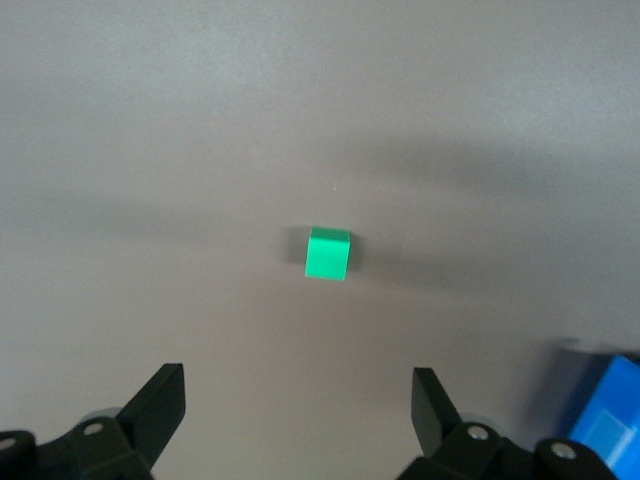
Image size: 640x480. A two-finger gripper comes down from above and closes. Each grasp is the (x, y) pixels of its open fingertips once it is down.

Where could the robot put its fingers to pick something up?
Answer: [[297, 245], [358, 250]]

